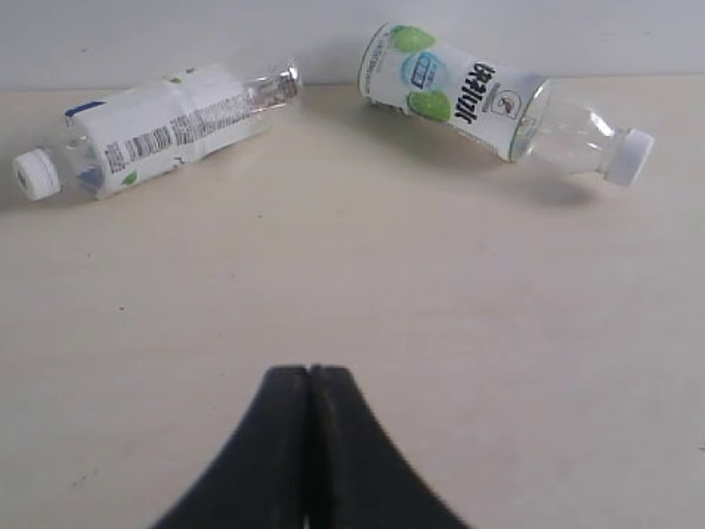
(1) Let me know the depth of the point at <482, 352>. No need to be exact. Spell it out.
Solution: Forty-three centimetres
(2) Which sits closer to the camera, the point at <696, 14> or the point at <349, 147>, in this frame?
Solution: The point at <349, 147>
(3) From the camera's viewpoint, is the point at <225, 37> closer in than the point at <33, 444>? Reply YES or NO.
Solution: NO
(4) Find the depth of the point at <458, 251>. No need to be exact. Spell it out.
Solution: Fifty centimetres
